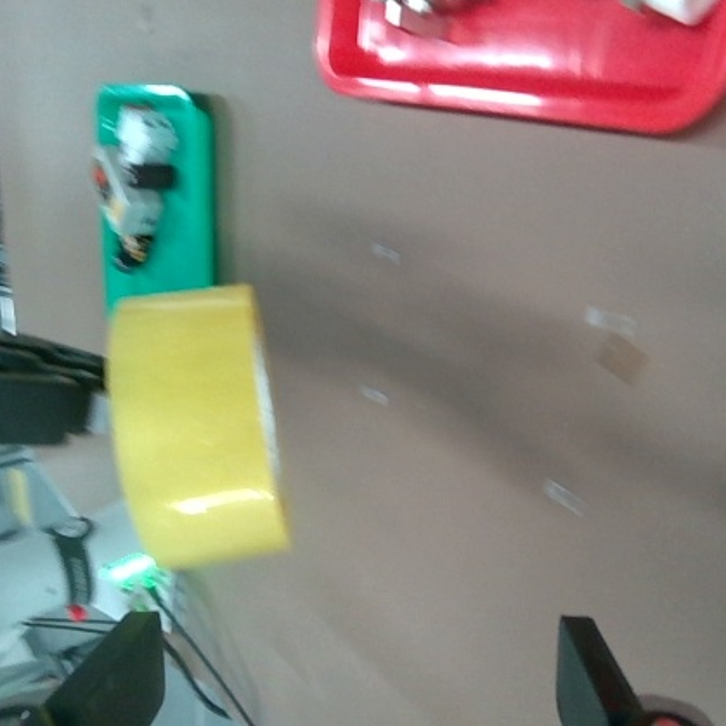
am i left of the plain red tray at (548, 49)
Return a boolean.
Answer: true
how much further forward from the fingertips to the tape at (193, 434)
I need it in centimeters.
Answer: Around 13.9 cm forward.
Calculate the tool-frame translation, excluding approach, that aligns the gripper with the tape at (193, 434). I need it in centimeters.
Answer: The sideways and vertical offset from the gripper's axis to the tape at (193, 434) is 8.5 cm left and 2.2 cm up.
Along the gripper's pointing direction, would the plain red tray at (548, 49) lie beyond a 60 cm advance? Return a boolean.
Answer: false
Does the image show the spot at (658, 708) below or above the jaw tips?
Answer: In the image, the spot at (658, 708) is below the jaw tips.
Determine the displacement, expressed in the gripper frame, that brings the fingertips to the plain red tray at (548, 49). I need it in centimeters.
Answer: Shift 9.9 cm right, 23.9 cm up and 28.2 cm forward.
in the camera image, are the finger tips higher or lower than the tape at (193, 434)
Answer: The finger tips are lower in the camera image.
